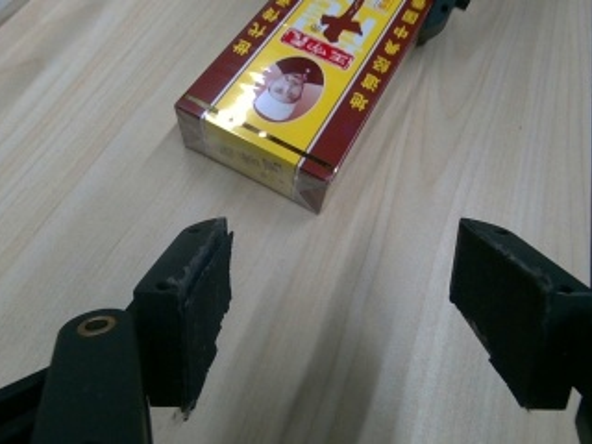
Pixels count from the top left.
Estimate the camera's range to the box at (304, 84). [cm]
14.5 cm

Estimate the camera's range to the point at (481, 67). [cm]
19.8 cm

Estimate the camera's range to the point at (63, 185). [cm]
14.3 cm

